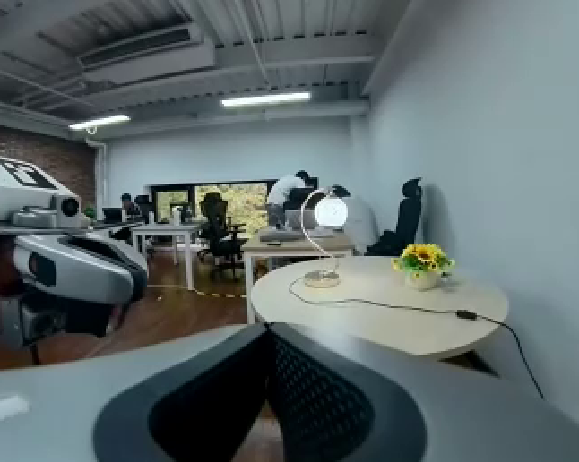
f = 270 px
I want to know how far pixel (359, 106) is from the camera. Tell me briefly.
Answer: The depth at pixel (359, 106) is 134.6 inches.
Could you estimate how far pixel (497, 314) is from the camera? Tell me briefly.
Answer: Pixel (497, 314) has a depth from the camera of 26.5 inches.
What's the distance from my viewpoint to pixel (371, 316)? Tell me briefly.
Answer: The camera sees pixel (371, 316) at a depth of 30.5 inches.
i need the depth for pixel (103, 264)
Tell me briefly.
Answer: Pixel (103, 264) sits 5.9 inches from the camera.
